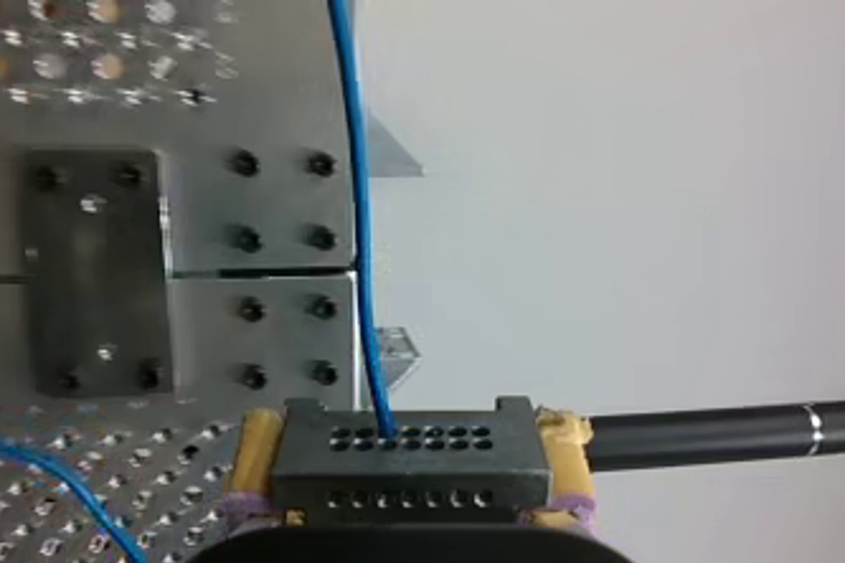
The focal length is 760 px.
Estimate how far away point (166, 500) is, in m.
0.336
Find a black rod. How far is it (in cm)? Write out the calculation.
Pixel: (749, 429)
Edge pixels: (761, 407), (764, 458)
Apparent span = √((764 - 761)² + (458 - 407)²) = 51 px
Actual span ≈ 2.7 cm
Distance from the camera = focal length × actual span / apparent span = 760 × 2.7 / 51 = 40.2 cm
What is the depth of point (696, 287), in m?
0.390
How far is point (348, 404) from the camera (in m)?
0.339
